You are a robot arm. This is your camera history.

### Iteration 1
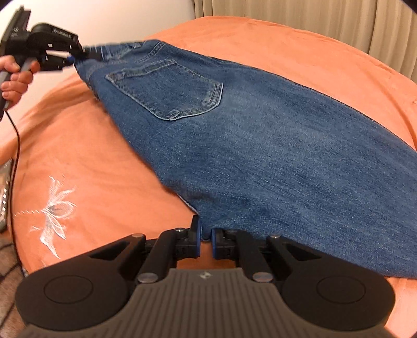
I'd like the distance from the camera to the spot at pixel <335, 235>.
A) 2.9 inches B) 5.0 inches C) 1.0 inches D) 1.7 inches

B) 5.0 inches

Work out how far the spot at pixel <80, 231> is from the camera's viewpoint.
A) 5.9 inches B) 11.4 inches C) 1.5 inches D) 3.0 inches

A) 5.9 inches

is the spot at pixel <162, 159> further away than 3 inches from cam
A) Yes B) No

A) Yes

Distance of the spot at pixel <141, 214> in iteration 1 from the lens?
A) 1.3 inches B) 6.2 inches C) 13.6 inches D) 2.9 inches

B) 6.2 inches


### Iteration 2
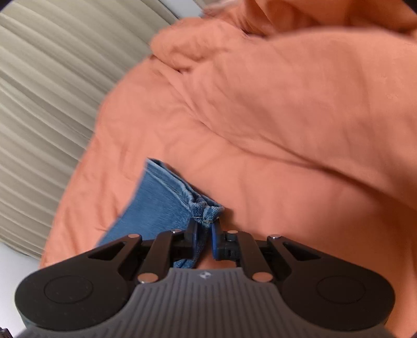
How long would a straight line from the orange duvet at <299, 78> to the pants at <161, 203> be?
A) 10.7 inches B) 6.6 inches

B) 6.6 inches


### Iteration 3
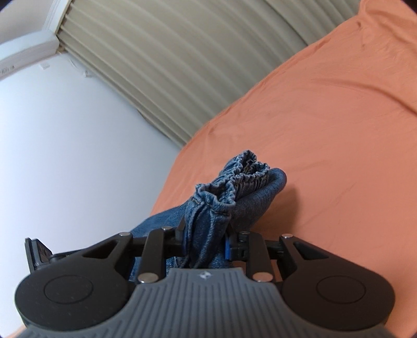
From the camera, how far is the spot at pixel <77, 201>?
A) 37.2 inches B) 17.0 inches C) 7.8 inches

A) 37.2 inches

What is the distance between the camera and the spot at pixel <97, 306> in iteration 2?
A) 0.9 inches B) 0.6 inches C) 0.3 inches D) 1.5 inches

D) 1.5 inches

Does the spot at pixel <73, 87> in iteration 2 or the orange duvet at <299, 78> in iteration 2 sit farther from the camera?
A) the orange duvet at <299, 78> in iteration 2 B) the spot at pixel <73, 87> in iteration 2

B) the spot at pixel <73, 87> in iteration 2

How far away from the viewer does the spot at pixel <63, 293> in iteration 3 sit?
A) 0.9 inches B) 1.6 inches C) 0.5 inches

B) 1.6 inches

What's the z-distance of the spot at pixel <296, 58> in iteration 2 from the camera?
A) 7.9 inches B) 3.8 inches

B) 3.8 inches

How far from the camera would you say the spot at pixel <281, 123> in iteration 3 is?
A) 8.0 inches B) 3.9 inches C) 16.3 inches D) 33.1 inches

C) 16.3 inches

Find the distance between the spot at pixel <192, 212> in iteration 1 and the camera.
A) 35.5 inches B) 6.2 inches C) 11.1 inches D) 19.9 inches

B) 6.2 inches

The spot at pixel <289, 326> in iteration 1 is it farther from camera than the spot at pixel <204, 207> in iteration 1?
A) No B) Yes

A) No

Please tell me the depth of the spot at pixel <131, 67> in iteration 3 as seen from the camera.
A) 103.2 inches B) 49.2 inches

B) 49.2 inches

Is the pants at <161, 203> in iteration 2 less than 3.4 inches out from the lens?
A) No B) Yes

A) No

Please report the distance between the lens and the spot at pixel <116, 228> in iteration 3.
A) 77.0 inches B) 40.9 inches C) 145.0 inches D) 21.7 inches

B) 40.9 inches

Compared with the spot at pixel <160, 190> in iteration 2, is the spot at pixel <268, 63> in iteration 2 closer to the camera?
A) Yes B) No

A) Yes

